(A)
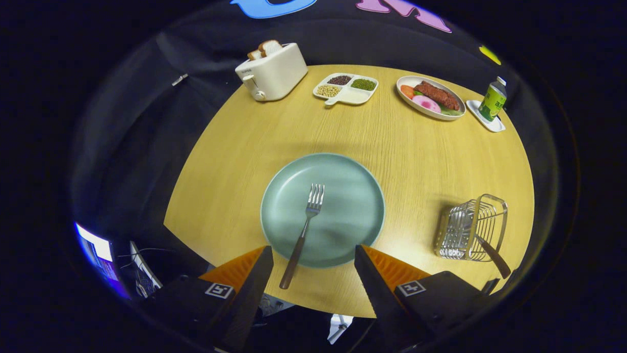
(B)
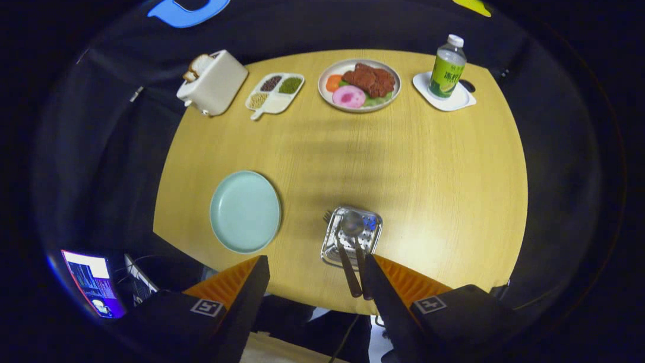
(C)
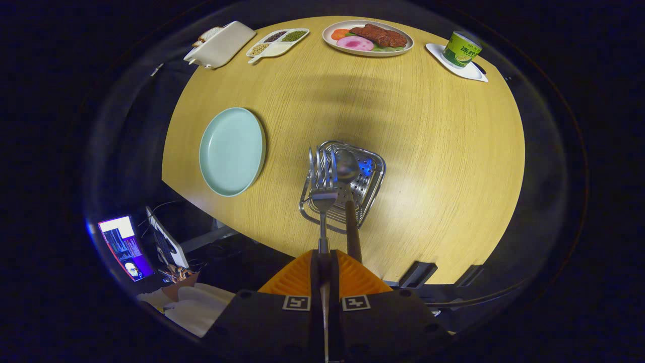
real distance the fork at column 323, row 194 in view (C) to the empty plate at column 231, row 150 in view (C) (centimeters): 27.4
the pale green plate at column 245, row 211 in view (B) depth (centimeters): 42.1
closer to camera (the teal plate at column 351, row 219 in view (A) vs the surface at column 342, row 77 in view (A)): teal plate at column 351, row 219 in view (A)
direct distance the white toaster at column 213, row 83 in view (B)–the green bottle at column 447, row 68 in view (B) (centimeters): 59.7
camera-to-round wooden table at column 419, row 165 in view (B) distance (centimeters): 35.9
